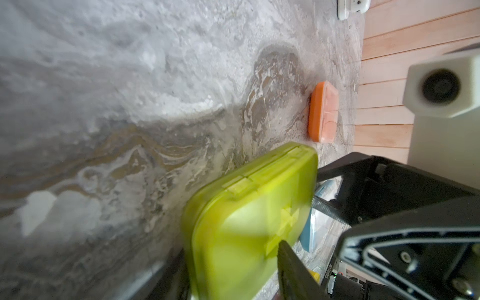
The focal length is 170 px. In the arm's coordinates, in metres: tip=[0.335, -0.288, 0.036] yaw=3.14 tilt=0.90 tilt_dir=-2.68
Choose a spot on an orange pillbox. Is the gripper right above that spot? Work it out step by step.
Orange pillbox: at (324, 102)
Going straight down, the gripper lands at: (235, 248)
Gap right in the image ≈ 0.150 m
Gap up in the image ≈ 0.092 m
Image right, in the arm's axes = (cos(yaw), sin(yaw)) = (cos(3.14), sin(3.14)) = (-1.000, 0.002)
Image up, in the arm's axes = (-sin(yaw), cos(yaw)) = (-0.002, -1.000)
Move = gap right * image right + gap up * image up = 0.150 * (-1.000, 0.002) + 0.092 * (-0.002, -1.000) = (-0.150, -0.092) m
New position = tip + move = (0.335, -0.288) + (-0.150, -0.092) = (0.185, -0.380) m
Distance to move = sqrt((-0.150)^2 + (-0.092)^2) = 0.176 m
Lined up (within 0.02 m)? 0.176 >= 0.02, so no
